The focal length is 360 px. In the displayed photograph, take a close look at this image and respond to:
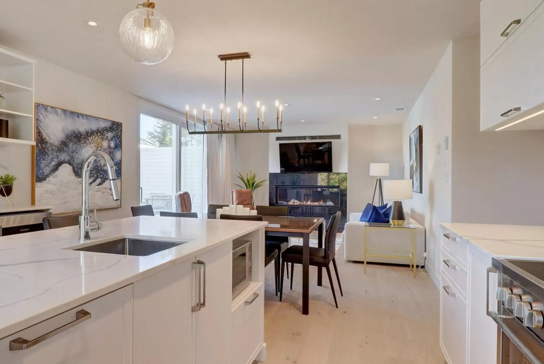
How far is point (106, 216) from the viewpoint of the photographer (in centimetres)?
449

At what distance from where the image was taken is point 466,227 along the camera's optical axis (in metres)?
2.23

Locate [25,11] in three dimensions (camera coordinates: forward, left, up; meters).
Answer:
(2.50, 1.83, 1.27)

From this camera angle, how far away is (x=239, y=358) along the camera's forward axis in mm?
1873

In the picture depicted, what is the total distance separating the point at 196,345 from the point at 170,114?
5398mm

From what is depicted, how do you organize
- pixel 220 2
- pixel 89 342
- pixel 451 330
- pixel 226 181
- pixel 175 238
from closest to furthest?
pixel 89 342, pixel 175 238, pixel 451 330, pixel 220 2, pixel 226 181

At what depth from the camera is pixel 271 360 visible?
2.30m

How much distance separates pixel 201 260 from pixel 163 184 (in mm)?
4924

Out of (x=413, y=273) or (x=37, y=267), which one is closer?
(x=37, y=267)

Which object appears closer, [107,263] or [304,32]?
[107,263]

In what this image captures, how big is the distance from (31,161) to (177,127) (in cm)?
326

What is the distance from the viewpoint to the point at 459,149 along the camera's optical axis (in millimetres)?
3339

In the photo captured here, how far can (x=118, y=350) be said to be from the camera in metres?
0.93

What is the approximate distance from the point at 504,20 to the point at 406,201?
5205 millimetres

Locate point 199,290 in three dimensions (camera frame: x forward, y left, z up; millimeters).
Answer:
(1378, 288, -426)

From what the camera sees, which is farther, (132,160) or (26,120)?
(132,160)

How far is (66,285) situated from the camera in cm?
86

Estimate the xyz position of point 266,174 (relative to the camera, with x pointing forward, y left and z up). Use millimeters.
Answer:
(9100, 171, 185)

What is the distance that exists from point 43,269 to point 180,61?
10.2ft

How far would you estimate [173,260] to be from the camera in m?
1.17

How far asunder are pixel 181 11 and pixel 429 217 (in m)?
3.64

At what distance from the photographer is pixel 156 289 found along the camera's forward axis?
3.61 feet

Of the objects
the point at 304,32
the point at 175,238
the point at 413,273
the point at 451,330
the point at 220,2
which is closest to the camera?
the point at 175,238
